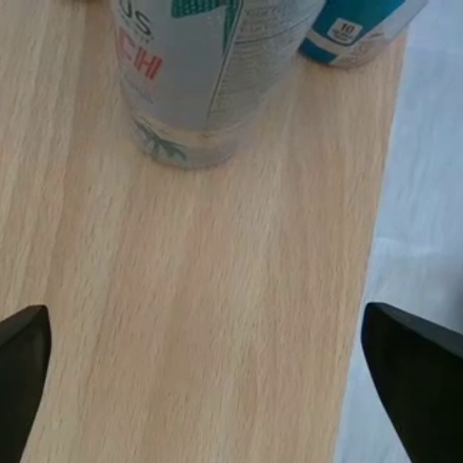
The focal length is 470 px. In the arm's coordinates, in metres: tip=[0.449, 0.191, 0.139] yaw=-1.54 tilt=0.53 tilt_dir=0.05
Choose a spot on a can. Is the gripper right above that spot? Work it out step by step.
Can: at (356, 23)
Where the gripper would land: (191, 338)
Gap right in the picture ~ 0.062 m
Gap up in the picture ~ 0.118 m
Picture right, in the arm's axes = (cos(yaw), sin(yaw)) = (cos(-1.54), sin(-1.54)) = (0.031, -1.000)
Picture up, in the arm's axes = (-sin(yaw), cos(yaw)) = (1.000, 0.031)
Move = gap right * picture right + gap up * picture up = 0.062 * (0.031, -1.000) + 0.118 * (1.000, 0.031) = (0.120, -0.058) m
Target = tip + move = (0.449, 0.191) + (0.120, -0.058) = (0.569, 0.133) m
Length of the move = sqrt(0.120**2 + (-0.058)**2) = 0.133 m
Lined up (within 0.02 m)? 0.133 >= 0.02, so no
